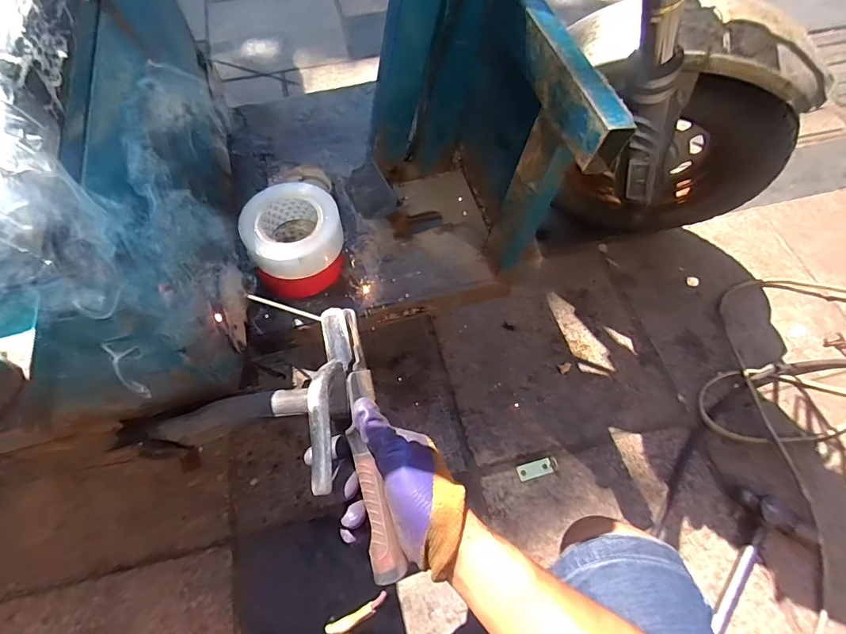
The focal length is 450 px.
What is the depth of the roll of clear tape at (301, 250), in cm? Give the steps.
Opposite edges: (238, 231), (343, 231)
Actual size: about 14.2 cm
Size in the image = 343 - 238 = 105 px
Depth = focal length * actual size / size in the image = 450 * 14.2 / 105 = 60.9 cm
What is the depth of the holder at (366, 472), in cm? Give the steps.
Opposite edges: (338, 309), (394, 582)
Actual size: about 23.9 cm
Size in the image = sqrt((394 - 338)^2 + (582 - 309)^2) = 279 px
Depth = focal length * actual size / size in the image = 450 * 23.9 / 279 = 38.5 cm
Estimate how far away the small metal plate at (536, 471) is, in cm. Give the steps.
Opposite edges: (518, 475), (556, 464)
Actual size: about 7.1 cm
Size in the image = sqrt((556 - 518)^2 + (475 - 464)^2) = 40 px
Depth = focal length * actual size / size in the image = 450 * 7.1 / 40 = 79.9 cm
